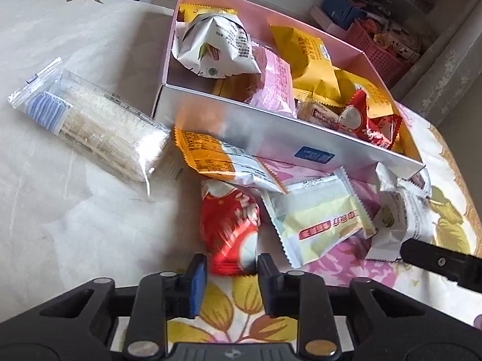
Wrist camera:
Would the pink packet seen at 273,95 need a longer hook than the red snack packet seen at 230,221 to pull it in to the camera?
yes

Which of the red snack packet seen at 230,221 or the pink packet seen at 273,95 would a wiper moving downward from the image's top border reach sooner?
the pink packet

